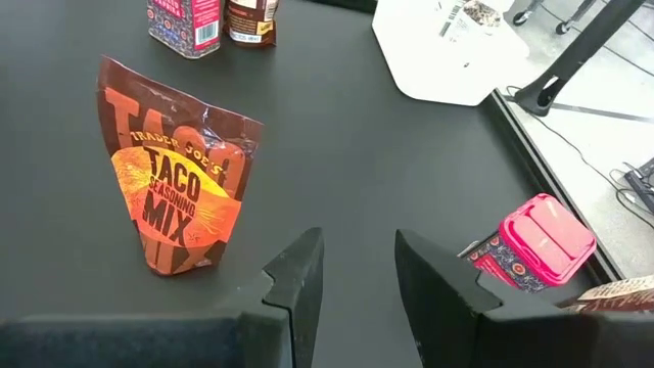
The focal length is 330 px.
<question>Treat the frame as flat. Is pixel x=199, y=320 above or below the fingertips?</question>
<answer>Pixel x=199, y=320 appears below the fingertips in the frame.</answer>
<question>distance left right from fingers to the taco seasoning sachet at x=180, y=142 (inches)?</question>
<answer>Roughly 3.1 inches to the left for the taco seasoning sachet at x=180, y=142.</answer>
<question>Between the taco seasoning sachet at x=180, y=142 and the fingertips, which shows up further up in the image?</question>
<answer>The taco seasoning sachet at x=180, y=142 is further up in the image.</answer>
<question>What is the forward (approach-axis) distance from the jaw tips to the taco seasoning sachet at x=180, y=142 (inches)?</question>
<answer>About 2.2 inches, forward only.</answer>
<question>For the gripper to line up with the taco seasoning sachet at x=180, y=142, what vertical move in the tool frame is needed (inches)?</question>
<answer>Around 0.8 inches up, I think.</answer>
